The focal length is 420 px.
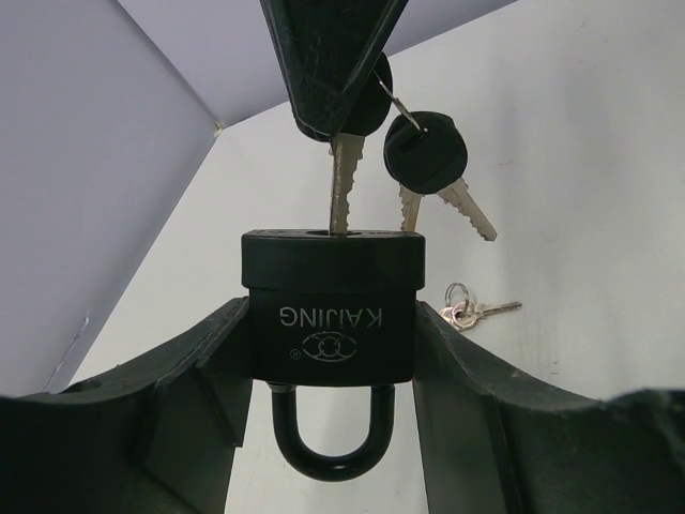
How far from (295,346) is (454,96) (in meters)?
0.401

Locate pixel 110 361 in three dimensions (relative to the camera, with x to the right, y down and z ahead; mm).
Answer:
(-263, 112, 463)

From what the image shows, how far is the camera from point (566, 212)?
0.288 meters

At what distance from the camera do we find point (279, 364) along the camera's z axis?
0.422 feet

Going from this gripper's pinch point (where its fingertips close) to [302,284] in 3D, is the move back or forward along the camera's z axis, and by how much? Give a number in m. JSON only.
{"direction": "back", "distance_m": 0.027}

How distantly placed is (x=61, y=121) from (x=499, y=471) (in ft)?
2.231

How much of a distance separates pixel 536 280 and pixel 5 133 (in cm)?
60.4

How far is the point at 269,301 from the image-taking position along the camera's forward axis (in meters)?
0.126

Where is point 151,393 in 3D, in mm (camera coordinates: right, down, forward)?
(-32, 22, 69)

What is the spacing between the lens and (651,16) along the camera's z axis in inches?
14.60

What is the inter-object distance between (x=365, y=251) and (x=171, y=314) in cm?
39.7

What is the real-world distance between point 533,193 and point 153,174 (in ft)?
1.934

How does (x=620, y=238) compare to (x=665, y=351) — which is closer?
(x=665, y=351)

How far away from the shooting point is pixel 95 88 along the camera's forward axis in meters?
0.609

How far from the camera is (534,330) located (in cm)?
24.9

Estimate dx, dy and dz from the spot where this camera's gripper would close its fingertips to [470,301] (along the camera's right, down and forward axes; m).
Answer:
(0.087, 0.011, 0.131)

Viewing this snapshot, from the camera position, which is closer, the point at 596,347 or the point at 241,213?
the point at 596,347

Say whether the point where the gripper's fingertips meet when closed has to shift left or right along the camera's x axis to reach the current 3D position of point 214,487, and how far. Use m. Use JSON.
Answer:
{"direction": "left", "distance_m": 0.027}

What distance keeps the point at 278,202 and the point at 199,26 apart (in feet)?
1.307

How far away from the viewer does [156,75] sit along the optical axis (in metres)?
0.711

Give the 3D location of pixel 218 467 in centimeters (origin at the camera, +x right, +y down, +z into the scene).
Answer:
(-3.1, 5.0, 10.1)

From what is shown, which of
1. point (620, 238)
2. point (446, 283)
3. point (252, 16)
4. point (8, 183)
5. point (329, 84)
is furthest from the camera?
point (252, 16)

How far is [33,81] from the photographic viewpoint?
0.534m

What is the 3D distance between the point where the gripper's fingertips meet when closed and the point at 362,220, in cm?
25.2

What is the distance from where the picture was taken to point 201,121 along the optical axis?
79.1 centimetres

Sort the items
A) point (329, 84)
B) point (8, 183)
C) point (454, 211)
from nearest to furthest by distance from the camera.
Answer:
1. point (329, 84)
2. point (454, 211)
3. point (8, 183)

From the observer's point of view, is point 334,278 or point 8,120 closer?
point 334,278
